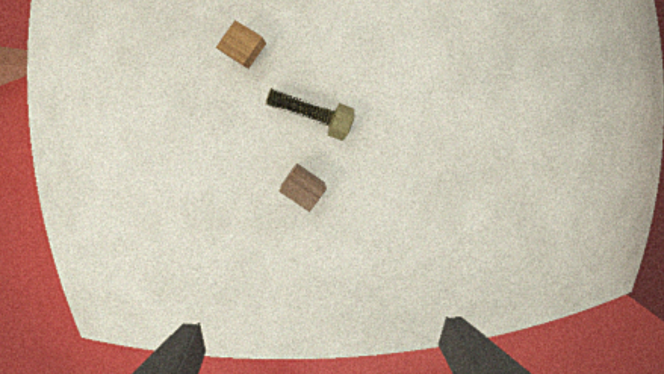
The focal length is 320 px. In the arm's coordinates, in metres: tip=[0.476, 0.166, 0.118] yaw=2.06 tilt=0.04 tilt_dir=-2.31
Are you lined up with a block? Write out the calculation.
Block: at (303, 187)
Going straight down, the gripper lands at: (312, 201)
Error right in the image ≈ -0.010 m
Error up in the image ≈ 0.015 m
Image right, in the arm's axes = (cos(yaw), sin(yaw)) = (cos(2.06), sin(2.06)) = (-0.470, 0.883)
Image up, in the arm's axes = (-sin(yaw), cos(yaw)) = (-0.883, -0.470)
Move = error right · image right + error up · image up = -0.010 · (-0.470, 0.883) + 0.015 · (-0.883, -0.470) = (-0.009, -0.016) m
New position = tip + move = (0.476, 0.166) + (-0.009, -0.016) = (0.467, 0.150) m
Distance to move = √((-0.009)² + (-0.016)²) = 0.018 m
Lined up (within 0.02 m)? 0.018 < 0.02, so yes
